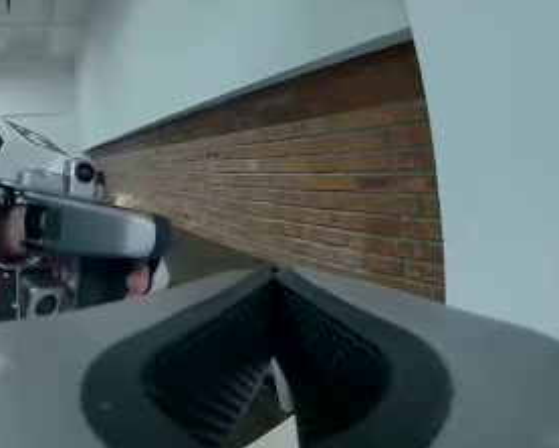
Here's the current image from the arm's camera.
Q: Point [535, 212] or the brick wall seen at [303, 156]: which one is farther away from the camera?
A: the brick wall seen at [303, 156]
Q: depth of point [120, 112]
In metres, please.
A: 2.122m
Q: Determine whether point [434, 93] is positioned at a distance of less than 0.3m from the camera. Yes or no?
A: no
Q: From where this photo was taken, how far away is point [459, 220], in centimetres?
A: 48.4cm
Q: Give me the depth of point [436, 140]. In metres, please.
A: 0.463m
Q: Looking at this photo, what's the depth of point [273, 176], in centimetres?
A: 113.7cm
